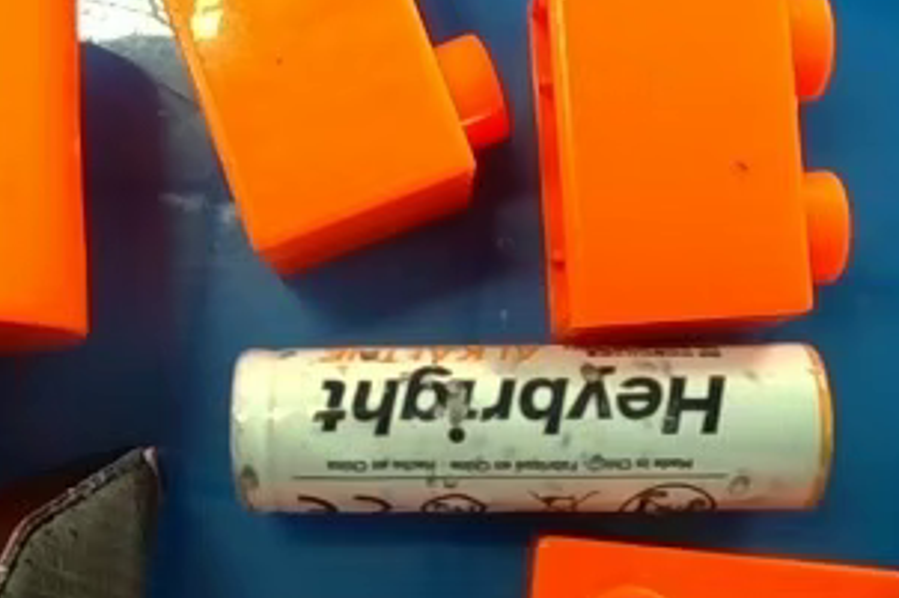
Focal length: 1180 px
Query: How long is the white battery at its longest point in metres? Leave out the unit.
Result: 0.049
Query: What's the white battery's width in metres? Leave out the unit.
Result: 0.014
